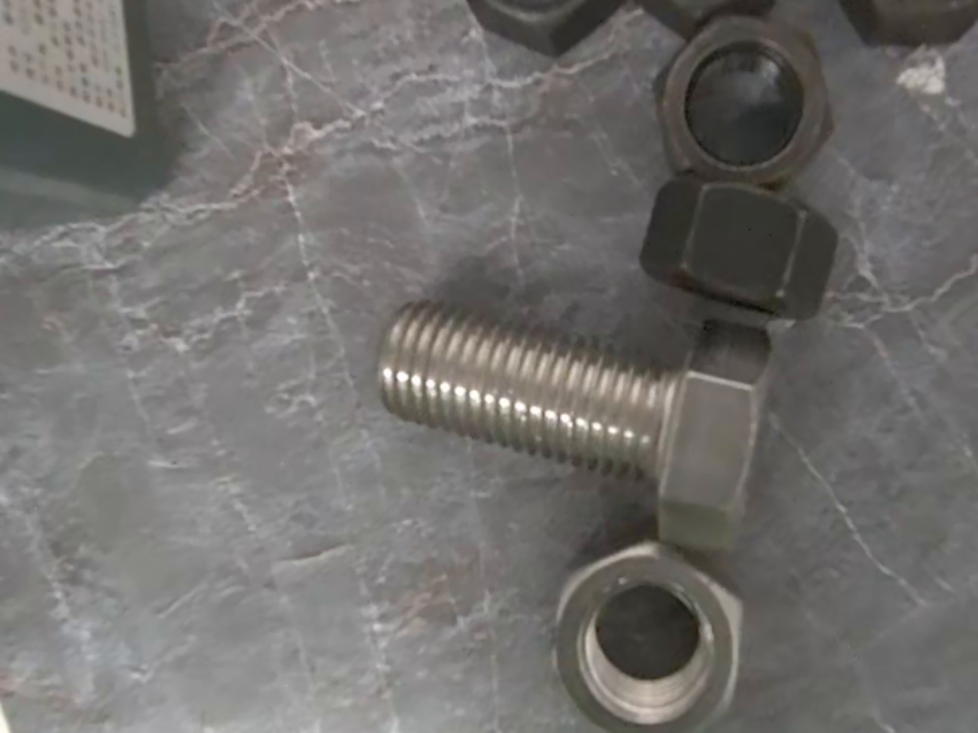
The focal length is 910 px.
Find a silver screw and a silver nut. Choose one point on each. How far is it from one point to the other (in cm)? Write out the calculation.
Silver screw: pixel (535, 394), depth ≈ 11.2 cm
Silver nut: pixel (652, 683), depth ≈ 12.0 cm
Difference across the image ≈ 3.9 cm
Depth difference = 12.0 − 11.2 = 0.8 cm
Straight-line distance = √(difference across the image² + depth difference²) = √(3.9² + 0.8²) = 4.0 cm
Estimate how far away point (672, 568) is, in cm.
11.5
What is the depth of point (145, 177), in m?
0.12
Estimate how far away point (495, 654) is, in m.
0.13
